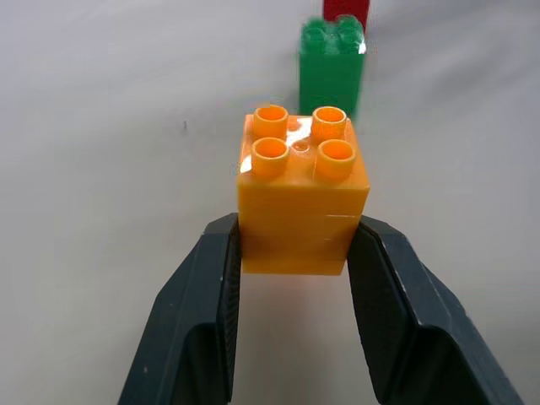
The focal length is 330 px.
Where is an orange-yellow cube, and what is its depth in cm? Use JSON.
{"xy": [305, 183], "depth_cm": 8.2}
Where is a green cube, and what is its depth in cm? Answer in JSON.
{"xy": [332, 46], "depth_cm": 16.6}
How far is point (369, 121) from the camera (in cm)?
17.7
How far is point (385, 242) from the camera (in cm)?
7.6
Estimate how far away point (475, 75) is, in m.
0.20
